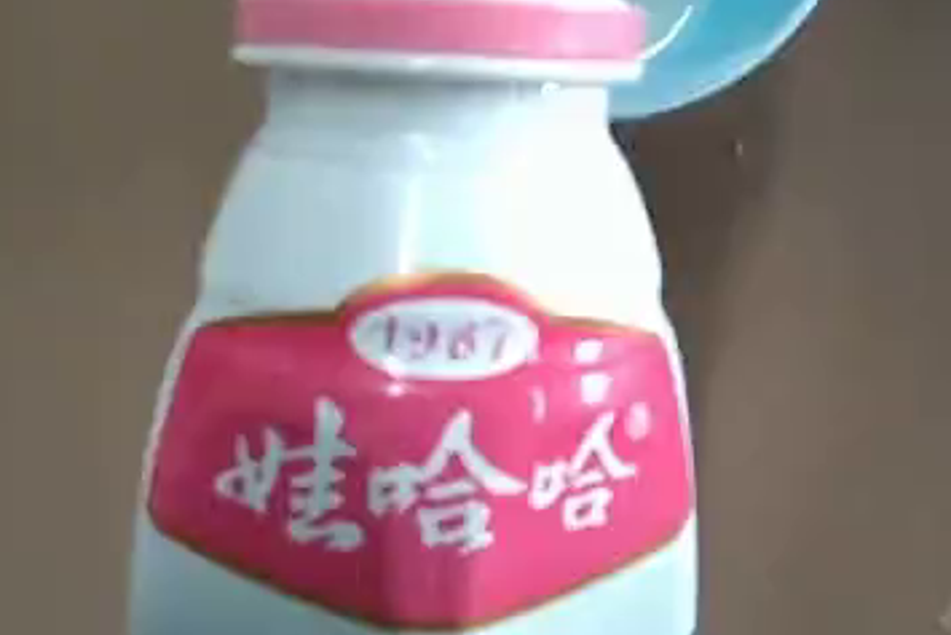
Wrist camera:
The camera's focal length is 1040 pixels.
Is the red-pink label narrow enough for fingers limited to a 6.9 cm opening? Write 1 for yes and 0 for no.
1
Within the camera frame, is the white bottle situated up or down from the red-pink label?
down
